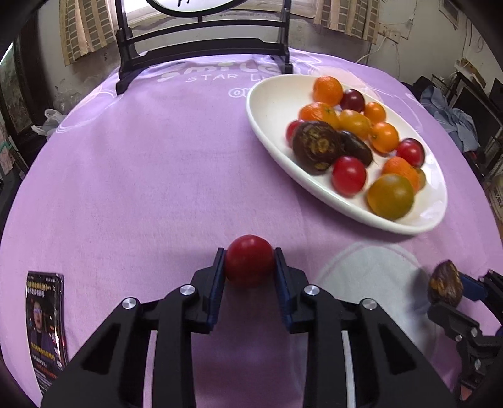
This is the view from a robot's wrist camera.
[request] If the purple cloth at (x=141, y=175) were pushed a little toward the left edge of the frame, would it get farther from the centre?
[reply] yes
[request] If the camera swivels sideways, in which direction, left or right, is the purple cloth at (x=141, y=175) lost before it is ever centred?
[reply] right
